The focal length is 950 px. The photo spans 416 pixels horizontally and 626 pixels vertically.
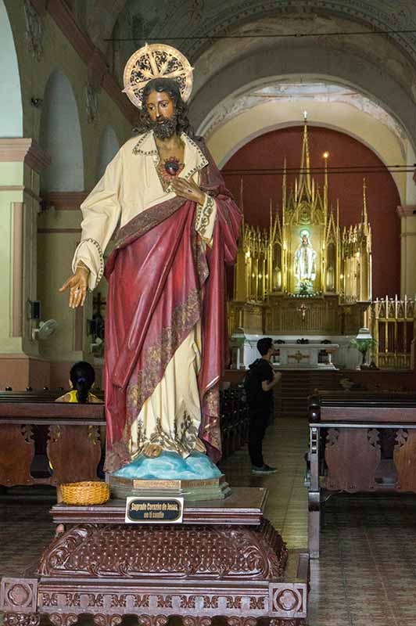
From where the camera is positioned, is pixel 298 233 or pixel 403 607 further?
pixel 298 233

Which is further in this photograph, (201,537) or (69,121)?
(69,121)

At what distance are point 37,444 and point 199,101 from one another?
16.1 meters

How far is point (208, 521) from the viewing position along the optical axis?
411 centimetres

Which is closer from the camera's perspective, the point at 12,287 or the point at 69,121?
the point at 12,287

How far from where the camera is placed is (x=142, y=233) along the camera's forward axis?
15.0ft

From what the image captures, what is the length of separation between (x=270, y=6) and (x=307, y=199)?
7.11 metres

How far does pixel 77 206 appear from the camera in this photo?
15508 millimetres

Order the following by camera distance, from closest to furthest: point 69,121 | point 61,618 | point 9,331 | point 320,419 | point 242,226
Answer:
1. point 61,618
2. point 320,419
3. point 9,331
4. point 69,121
5. point 242,226

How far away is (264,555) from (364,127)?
2486 cm

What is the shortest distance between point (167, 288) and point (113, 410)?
25.3 inches

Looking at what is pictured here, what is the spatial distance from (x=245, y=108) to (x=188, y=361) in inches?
940

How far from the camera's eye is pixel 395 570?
561 cm

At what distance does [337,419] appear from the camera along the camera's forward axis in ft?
21.6

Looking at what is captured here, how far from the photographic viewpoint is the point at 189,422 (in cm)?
453

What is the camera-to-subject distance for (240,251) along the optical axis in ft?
84.4

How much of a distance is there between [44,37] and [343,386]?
9.82m

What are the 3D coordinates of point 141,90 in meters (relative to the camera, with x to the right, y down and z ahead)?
(-0.33, -1.13, 4.82)

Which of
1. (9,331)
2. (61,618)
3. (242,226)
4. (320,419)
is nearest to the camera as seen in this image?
(61,618)

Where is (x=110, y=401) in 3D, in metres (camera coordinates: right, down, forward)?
(-0.47, 0.42, 4.58)

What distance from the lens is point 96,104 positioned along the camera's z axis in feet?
55.1

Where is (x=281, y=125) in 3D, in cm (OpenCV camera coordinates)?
(216, -553, 2811)

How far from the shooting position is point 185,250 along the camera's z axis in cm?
462
